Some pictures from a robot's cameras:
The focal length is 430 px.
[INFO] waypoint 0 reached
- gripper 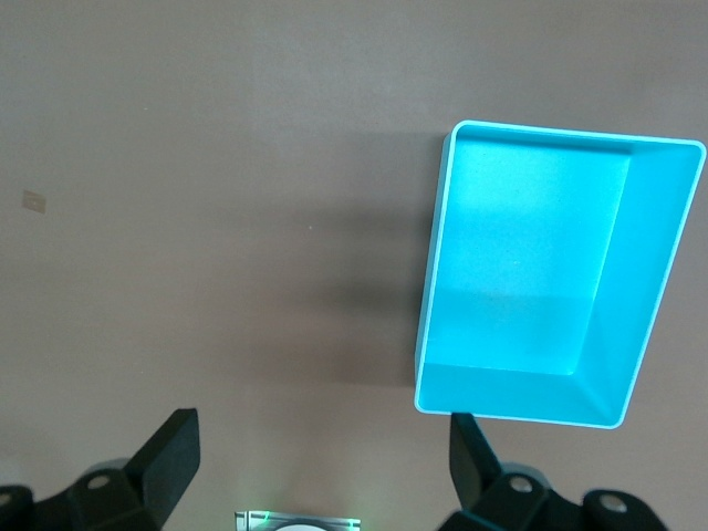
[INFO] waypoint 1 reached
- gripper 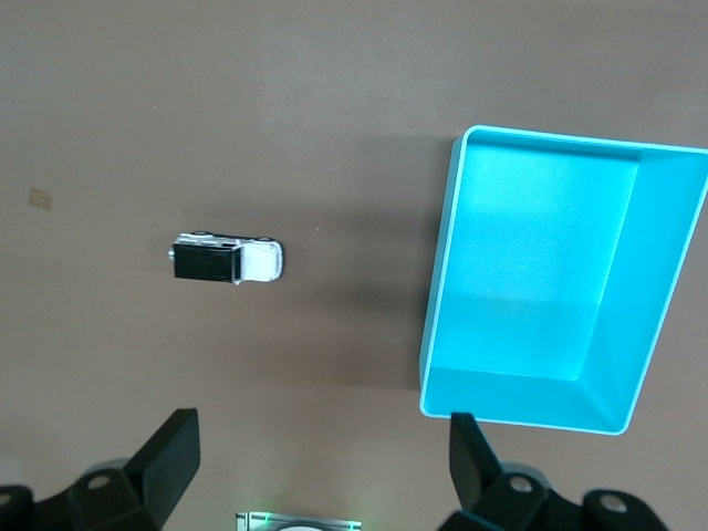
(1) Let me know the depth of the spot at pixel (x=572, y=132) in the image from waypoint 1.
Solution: 49.4 centimetres.
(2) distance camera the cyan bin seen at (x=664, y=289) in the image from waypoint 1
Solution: 44.3 centimetres.
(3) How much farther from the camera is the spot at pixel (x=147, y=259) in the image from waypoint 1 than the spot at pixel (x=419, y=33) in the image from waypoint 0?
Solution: 8.2 centimetres.
